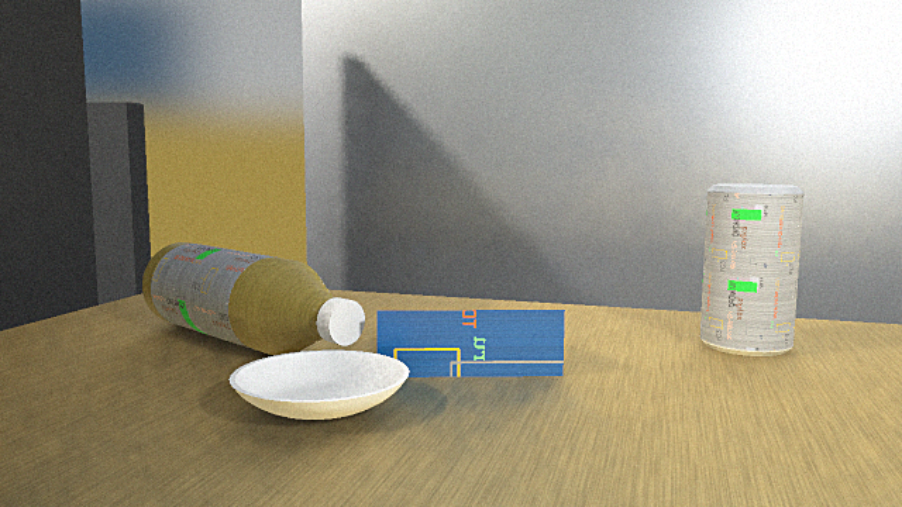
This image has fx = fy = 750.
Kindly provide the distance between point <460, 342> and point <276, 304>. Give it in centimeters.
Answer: 12.6
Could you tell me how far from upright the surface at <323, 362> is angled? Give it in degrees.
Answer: 43
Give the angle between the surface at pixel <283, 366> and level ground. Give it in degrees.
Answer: 47
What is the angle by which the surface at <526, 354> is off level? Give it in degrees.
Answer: 90
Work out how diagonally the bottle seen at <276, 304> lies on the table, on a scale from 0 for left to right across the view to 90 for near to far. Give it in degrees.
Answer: 43
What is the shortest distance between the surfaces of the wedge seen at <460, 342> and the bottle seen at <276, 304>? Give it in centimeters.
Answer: 0.9
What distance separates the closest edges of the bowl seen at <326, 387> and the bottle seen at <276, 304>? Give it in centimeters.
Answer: 0.6
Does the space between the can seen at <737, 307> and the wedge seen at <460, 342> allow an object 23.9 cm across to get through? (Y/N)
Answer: N
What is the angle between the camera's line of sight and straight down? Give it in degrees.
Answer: 82
